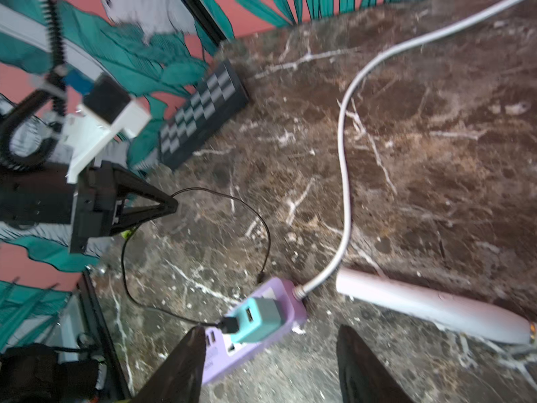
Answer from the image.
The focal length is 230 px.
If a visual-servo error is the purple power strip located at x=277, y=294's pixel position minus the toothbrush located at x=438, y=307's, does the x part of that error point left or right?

Left

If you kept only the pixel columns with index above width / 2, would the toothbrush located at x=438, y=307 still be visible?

Yes

